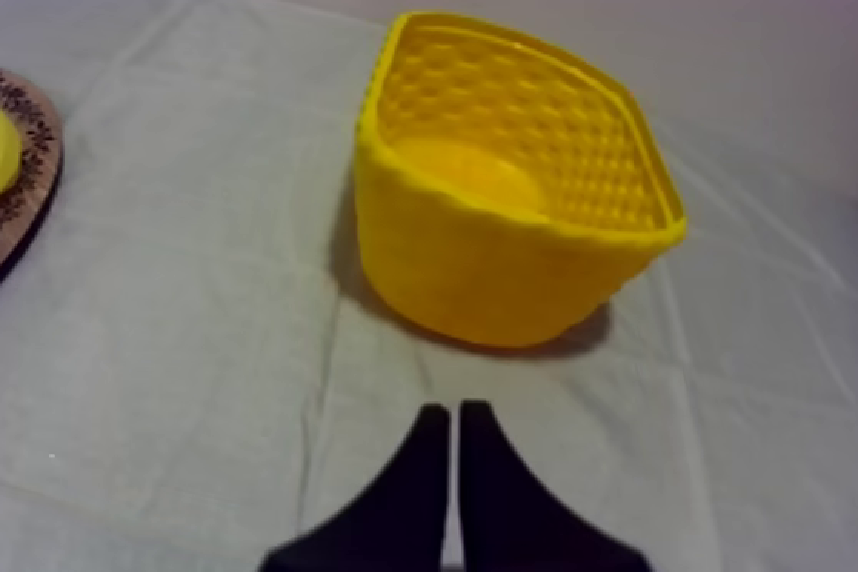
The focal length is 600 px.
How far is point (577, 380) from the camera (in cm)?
35.0
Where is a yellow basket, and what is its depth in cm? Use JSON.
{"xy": [517, 185], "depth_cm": 45.6}
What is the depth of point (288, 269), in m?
0.335
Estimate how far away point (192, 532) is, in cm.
22.1
